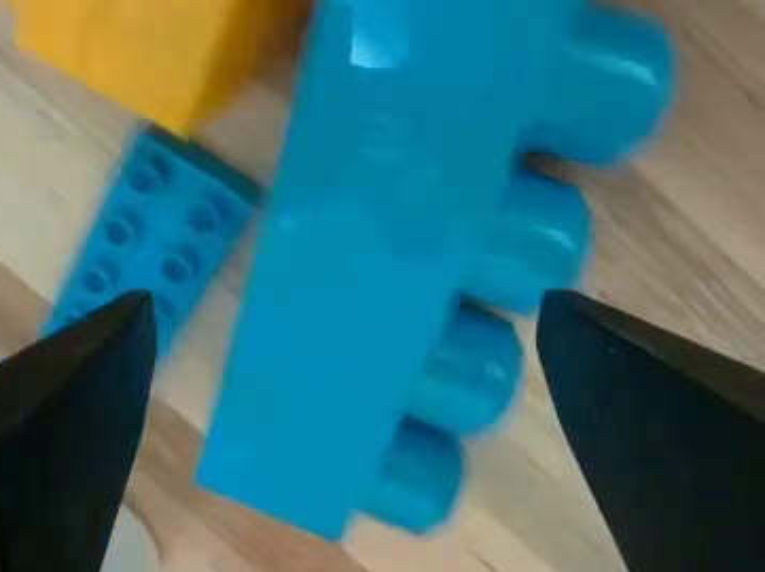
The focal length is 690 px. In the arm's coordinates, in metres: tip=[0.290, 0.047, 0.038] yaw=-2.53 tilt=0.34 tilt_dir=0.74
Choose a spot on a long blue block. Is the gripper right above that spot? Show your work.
Long blue block: at (418, 240)
Spot straight below the gripper: (383, 269)
Error right in the picture ≈ 0.006 m
Error up in the picture ≈ 0.007 m
Picture right, in the arm's axes = (cos(yaw), sin(yaw)) = (cos(-2.53), sin(-2.53)) = (-0.819, -0.574)
Picture up, in the arm's axes = (-sin(yaw), cos(yaw)) = (0.574, -0.819)
Move = error right × picture right + error up × picture up = 0.006 × (-0.819, -0.574) + 0.007 × (0.574, -0.819) = (-0.001, -0.009) m
Target = tip + move = (0.290, 0.047) + (-0.001, -0.009) = (0.289, 0.038) m
Length of the move = √((-0.001)² + (-0.009)²) = 0.009 m
Lined up (within 0.02 m)? 0.009 < 0.02, so yes
